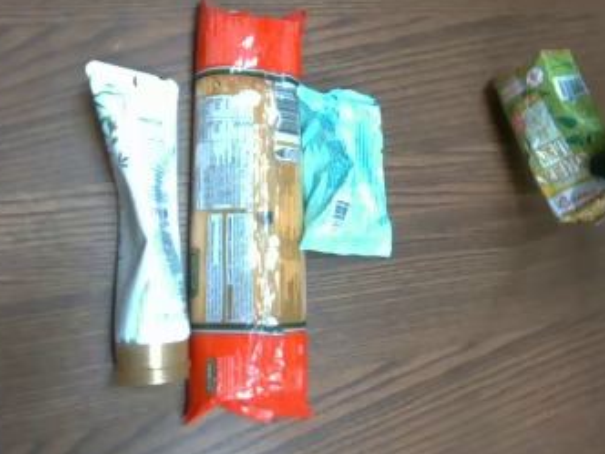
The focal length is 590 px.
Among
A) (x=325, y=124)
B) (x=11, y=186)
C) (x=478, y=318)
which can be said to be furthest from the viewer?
(x=478, y=318)

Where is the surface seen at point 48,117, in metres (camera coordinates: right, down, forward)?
(-0.179, -0.077, 0.412)

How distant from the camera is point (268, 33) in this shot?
43.4 centimetres

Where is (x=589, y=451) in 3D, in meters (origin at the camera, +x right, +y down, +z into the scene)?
(0.250, 0.195, 0.518)

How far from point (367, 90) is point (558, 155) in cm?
16.2

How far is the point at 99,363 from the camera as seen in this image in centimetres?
40.4

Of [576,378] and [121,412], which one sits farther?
[576,378]

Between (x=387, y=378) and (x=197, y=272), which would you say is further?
(x=387, y=378)

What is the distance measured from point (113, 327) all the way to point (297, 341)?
0.422 feet

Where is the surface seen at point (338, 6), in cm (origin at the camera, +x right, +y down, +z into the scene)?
(2.9, -18.5, 49.4)

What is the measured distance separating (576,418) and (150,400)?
36.4 cm

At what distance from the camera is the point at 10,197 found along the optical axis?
39.8 cm

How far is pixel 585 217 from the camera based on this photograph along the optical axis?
48.8cm

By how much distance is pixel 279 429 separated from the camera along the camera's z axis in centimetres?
43.7

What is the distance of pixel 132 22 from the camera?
0.44 metres

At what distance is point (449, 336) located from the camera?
0.49 m

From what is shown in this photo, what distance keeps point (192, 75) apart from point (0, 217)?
170mm

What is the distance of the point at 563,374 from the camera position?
51.9 cm

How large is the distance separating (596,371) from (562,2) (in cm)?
34.8

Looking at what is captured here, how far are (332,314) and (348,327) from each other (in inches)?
0.66

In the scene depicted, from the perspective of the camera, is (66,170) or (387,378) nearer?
(66,170)

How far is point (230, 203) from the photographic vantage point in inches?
16.11

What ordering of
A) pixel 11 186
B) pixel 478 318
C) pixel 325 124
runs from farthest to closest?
pixel 478 318 > pixel 325 124 > pixel 11 186
